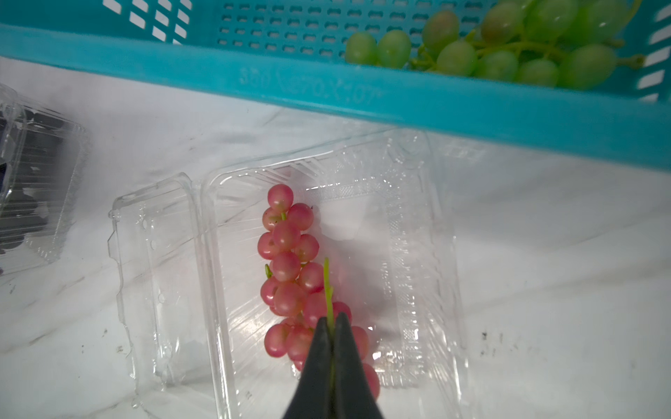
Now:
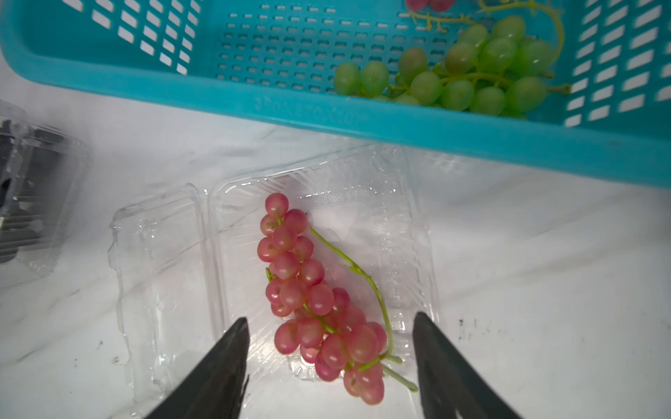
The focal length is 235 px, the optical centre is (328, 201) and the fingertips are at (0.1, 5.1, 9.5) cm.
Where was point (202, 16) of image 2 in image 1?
out of view
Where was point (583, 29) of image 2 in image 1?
out of view
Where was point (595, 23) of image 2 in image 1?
out of view
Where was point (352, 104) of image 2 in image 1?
[363, 75]
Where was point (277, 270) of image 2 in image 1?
[275, 271]
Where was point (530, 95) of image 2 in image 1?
[594, 68]
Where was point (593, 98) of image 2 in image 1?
out of view
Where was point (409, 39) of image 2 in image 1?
[435, 4]
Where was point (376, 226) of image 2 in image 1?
[390, 224]
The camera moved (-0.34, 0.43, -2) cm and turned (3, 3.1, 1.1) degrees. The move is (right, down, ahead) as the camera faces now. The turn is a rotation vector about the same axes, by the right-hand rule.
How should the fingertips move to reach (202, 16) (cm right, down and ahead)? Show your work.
Same point in image 1: out of view, so can't triangulate
Depth by eye ≈ 21.5 cm
Right of the camera ≈ -11.5 cm
Down from the camera ≈ -15.8 cm
Offset = (right, down, depth) - fingertips = (-11.5, -15.8, 21.5) - (0.1, 5.1, 9.5) = (-11.6, -20.9, 12.0) cm
Between the fingers? no
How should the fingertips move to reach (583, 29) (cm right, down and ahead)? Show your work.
Same point in image 1: out of view, so can't triangulate
Depth by eye ≈ 15.6 cm
Right of the camera ≈ 17.0 cm
Down from the camera ≈ -10.7 cm
Offset = (right, down, depth) - fingertips = (17.0, -10.7, 15.6) - (0.1, 5.1, 9.5) = (16.9, -15.8, 6.1) cm
Between the fingers? no
